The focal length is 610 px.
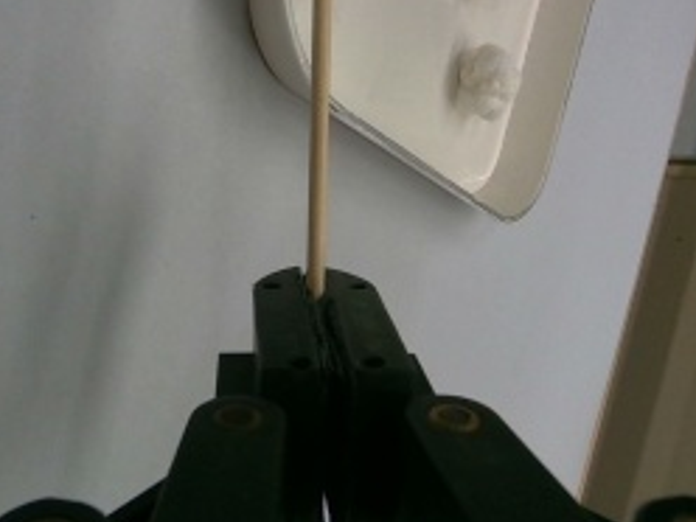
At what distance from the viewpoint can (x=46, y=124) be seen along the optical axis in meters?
0.105

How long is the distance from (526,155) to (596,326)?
0.176m

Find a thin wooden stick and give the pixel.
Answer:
(324, 113)

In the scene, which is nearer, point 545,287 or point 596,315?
point 545,287

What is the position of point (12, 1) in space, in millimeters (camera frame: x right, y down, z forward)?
(-57, -44, 97)

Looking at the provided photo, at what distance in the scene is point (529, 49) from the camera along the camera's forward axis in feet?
0.805

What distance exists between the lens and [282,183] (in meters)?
0.156

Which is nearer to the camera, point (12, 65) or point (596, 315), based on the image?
point (12, 65)

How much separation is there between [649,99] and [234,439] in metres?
0.386

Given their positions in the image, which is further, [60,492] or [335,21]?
[335,21]

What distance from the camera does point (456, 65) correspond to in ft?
0.682

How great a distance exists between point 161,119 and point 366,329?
68 millimetres

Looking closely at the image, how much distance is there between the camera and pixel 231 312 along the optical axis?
0.149 m

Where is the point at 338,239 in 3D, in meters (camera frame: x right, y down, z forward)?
(-0.003, -0.006, 0.178)

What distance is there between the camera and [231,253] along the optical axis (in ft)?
0.478

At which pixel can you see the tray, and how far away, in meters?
(523, 175), 0.237 meters

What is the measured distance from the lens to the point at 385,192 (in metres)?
0.193

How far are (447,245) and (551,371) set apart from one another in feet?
0.458

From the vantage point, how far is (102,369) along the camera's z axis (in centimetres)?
12.1
